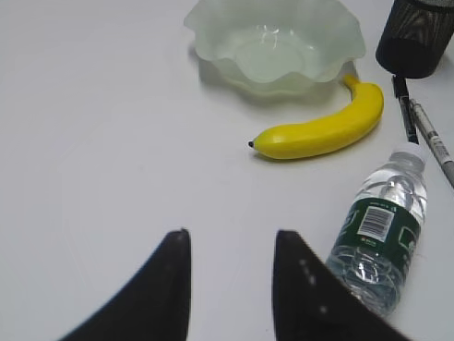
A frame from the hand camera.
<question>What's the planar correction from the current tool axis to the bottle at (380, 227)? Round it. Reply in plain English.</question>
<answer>In the gripper frame, pointing the fingers straight at the bottle at (380, 227) calls for a shift of 12 cm to the right and 11 cm down.</answer>
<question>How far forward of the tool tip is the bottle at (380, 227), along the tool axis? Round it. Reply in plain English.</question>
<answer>The fingertips would come level with the bottle at (380, 227) after a forward move of 21 cm.</answer>
